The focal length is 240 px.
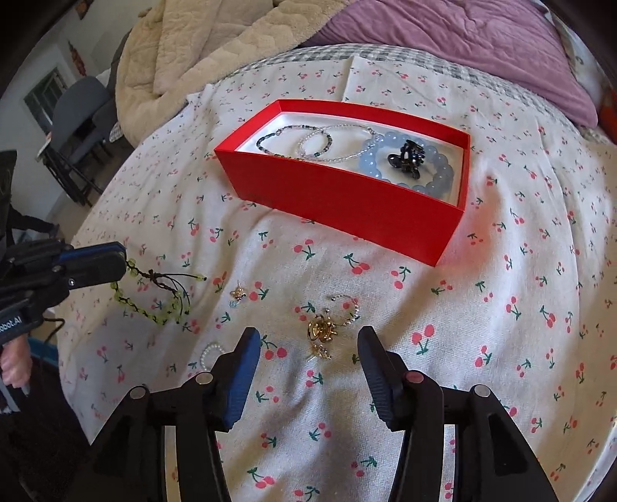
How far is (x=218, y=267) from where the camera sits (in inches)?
6.79

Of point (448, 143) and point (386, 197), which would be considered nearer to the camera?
point (386, 197)

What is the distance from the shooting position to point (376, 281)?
0.462ft

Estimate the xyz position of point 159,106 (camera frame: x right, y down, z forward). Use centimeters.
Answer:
(-39.4, -43.2, 41.4)

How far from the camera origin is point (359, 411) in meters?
0.11

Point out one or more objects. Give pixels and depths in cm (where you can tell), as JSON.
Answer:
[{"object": "red box", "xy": [347, 201], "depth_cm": 13.7}, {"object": "green bead bracelet", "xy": [154, 293]}, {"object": "chair", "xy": [77, 115]}, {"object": "small stud", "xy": [239, 295], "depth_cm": 15.7}, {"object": "blue bead bracelet", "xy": [435, 173]}, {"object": "pearl ring", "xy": [212, 353]}]

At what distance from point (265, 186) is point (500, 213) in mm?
187

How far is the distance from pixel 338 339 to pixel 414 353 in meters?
0.04

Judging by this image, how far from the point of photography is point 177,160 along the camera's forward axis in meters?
0.26

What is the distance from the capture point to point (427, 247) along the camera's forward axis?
0.13 metres

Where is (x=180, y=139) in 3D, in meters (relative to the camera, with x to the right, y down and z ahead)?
(-0.220, -0.224, 0.316)

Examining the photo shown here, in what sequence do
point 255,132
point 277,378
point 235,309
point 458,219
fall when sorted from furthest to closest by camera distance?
point 255,132, point 235,309, point 277,378, point 458,219

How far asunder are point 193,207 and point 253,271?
0.322 ft

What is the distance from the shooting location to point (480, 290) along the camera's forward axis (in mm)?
118

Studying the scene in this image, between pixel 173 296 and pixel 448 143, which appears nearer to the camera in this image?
pixel 448 143

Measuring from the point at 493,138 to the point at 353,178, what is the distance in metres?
0.20

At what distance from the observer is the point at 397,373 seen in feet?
0.26

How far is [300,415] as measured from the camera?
0.12 m
